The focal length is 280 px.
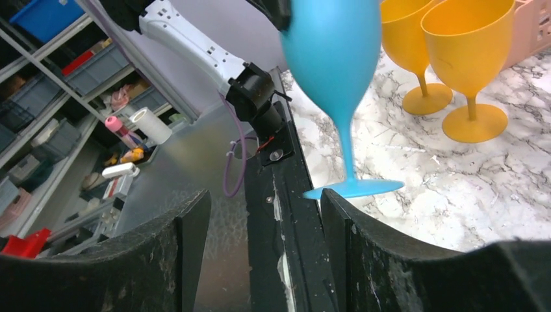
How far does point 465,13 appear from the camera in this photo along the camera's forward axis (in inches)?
12.56

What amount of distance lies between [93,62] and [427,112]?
225.8 centimetres

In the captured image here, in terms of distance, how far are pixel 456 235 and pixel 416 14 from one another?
262 millimetres

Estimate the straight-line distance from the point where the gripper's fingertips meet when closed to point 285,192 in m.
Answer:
0.341

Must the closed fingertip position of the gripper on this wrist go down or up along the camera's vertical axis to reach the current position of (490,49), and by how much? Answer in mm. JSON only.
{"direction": "up", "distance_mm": 127}

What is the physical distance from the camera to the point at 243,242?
45.7cm

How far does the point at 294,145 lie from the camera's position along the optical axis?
556 mm

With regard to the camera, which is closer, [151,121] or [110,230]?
[110,230]

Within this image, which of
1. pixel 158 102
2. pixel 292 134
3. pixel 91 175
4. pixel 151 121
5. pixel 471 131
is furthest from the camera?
pixel 91 175

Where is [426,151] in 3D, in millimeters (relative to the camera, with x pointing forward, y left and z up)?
(400, -213, 9)

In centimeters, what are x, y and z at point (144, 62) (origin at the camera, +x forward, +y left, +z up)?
(74.4, 35.1, 25.4)

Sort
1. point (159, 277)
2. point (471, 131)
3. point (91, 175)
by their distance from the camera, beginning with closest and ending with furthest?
1. point (159, 277)
2. point (471, 131)
3. point (91, 175)

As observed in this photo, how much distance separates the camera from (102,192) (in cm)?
240.9

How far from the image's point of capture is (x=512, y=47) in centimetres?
40.0

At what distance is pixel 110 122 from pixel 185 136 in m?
0.263

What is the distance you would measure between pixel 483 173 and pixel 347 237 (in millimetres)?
337

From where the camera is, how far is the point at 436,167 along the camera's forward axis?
377 millimetres

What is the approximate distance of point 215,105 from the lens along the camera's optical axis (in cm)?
86.5

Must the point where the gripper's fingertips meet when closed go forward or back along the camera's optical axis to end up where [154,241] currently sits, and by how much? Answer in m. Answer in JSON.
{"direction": "back", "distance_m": 0.068}

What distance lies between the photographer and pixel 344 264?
0.099m

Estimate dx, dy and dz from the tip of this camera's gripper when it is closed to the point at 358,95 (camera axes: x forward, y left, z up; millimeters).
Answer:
(62, -67, 65)

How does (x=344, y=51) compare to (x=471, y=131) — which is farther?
(x=471, y=131)

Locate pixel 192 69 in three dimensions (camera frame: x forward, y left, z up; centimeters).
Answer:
(79.8, 23.9, 25.1)

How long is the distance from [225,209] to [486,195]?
1.322 feet

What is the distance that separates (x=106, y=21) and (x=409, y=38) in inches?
26.55

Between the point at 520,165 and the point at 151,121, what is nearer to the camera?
the point at 520,165

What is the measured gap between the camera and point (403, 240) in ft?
0.255
